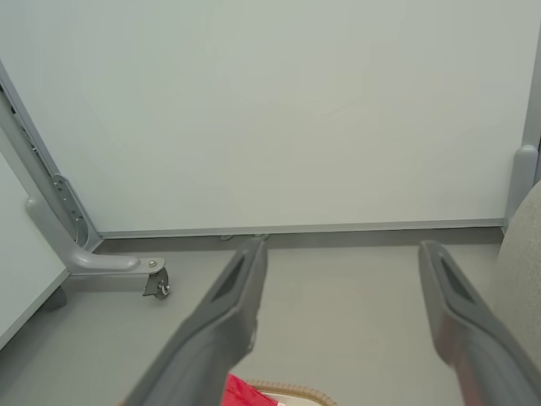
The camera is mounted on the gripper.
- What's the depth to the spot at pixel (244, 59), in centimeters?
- ~66.9 cm.
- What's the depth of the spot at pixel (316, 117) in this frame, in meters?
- ~0.690 m.
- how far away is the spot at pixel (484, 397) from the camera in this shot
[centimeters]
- ~6.0 cm.
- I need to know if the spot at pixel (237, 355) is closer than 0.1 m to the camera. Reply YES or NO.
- YES.
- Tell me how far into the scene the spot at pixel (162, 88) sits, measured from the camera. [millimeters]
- ~736 mm.
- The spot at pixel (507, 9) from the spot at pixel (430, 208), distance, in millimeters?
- ~361 mm.
